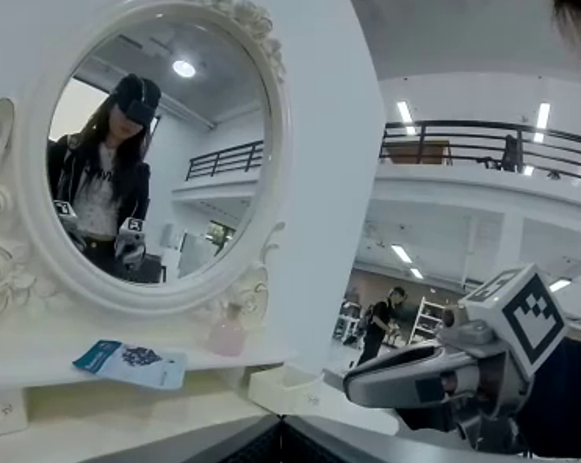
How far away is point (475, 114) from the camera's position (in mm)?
3716

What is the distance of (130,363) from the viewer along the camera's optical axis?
25.5cm

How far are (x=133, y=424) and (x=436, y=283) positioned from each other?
573.6 cm

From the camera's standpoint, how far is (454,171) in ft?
8.15

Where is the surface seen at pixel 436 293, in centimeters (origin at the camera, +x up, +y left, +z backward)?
(-122.5, -326.9, -467.7)

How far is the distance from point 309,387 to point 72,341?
429 mm

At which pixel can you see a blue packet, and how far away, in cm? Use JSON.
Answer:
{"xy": [130, 360], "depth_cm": 26.4}

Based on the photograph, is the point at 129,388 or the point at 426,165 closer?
the point at 129,388

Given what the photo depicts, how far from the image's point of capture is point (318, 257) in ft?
2.70

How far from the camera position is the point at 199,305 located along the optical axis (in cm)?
45.3

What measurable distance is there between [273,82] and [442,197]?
8.747 ft

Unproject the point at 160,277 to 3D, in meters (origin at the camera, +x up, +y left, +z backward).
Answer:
(-0.080, 0.255, -0.423)

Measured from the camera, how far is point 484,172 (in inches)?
88.38

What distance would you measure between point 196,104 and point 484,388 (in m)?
0.62

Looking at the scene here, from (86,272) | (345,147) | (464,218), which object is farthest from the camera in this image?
(464,218)

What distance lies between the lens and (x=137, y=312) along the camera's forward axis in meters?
0.35

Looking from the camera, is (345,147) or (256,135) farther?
(345,147)

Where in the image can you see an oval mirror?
[157, 150]

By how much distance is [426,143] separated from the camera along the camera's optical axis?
3.05m
